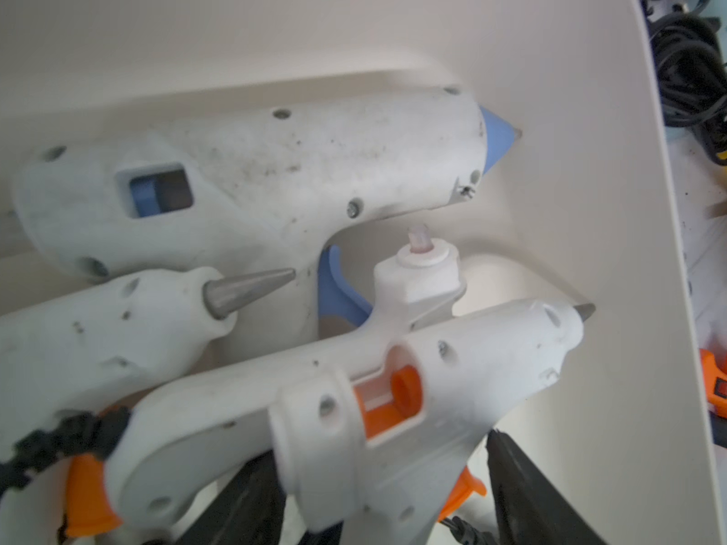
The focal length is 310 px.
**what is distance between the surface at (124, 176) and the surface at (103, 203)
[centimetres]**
Somewhere around 0.8 centimetres.

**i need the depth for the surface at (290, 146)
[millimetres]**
88 millimetres, roughly.

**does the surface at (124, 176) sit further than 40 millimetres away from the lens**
yes

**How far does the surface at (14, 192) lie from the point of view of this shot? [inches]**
2.9 inches, roughly.

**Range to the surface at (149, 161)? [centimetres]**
It's roughly 7.8 centimetres from the lens.

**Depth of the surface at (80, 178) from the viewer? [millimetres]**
Around 76 millimetres.

